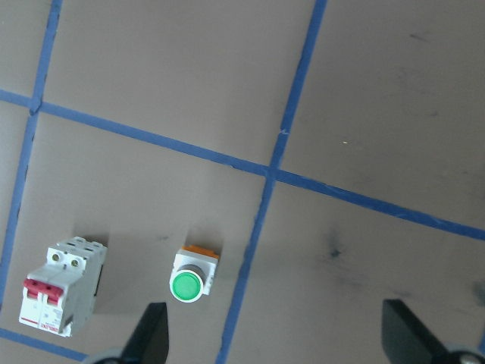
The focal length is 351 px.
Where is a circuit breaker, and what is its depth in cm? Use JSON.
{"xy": [58, 285], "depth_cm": 28.2}
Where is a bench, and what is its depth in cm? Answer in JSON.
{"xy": [364, 90], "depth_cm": 32.1}
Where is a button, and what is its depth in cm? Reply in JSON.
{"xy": [193, 277], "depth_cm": 28.5}
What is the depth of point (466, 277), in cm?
33.2
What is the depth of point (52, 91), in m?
0.335
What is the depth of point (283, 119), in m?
0.327
